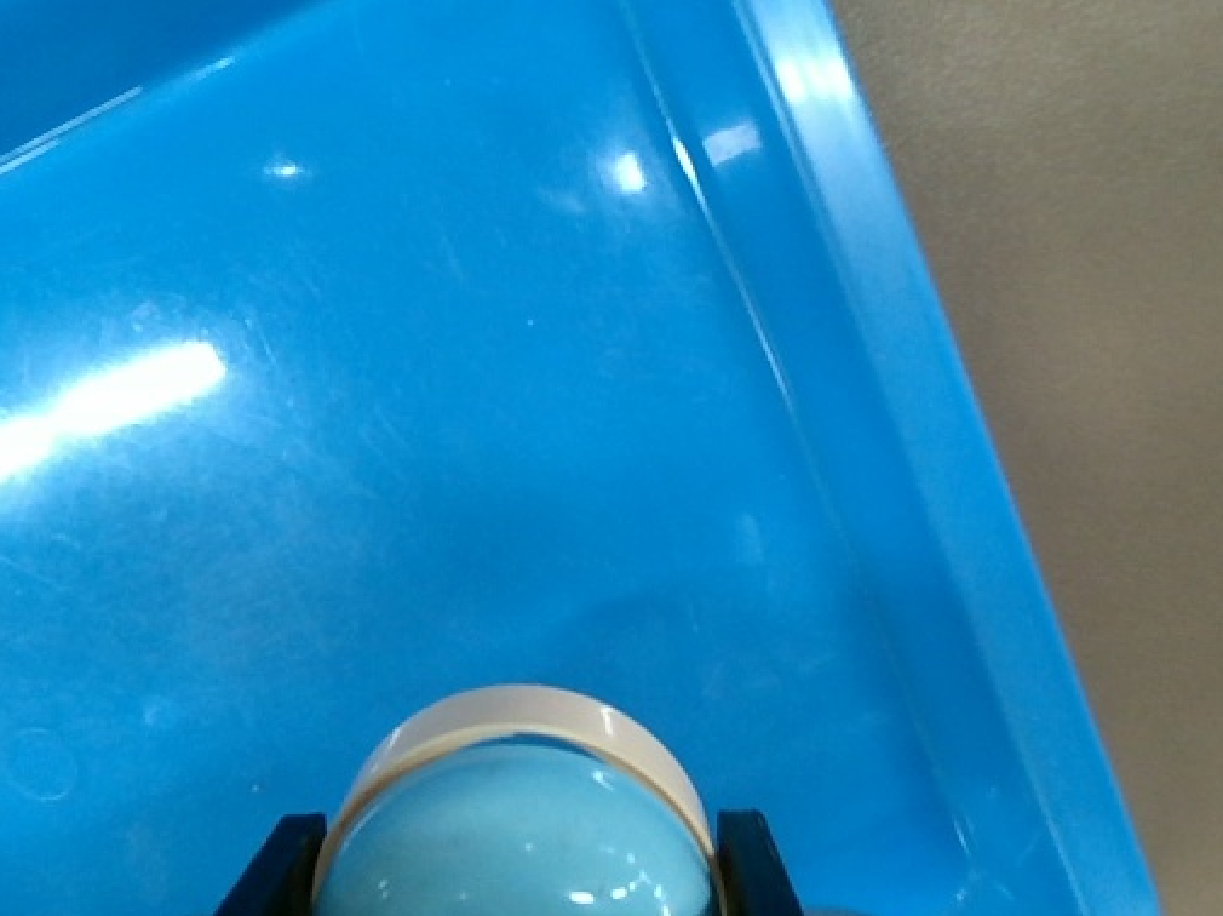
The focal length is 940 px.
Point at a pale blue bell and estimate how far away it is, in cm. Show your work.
Position in the image: (531, 854)
Edge pixels: (313, 884), (722, 884)
Apparent span = 722 - 313 = 409 px
Physical span ≈ 5.6 cm
Distance = focal length × physical span / apparent span = 940 × 5.6 / 409 = 12.9 cm
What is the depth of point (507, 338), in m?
0.18
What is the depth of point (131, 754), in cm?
19.7
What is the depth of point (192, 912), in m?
0.20
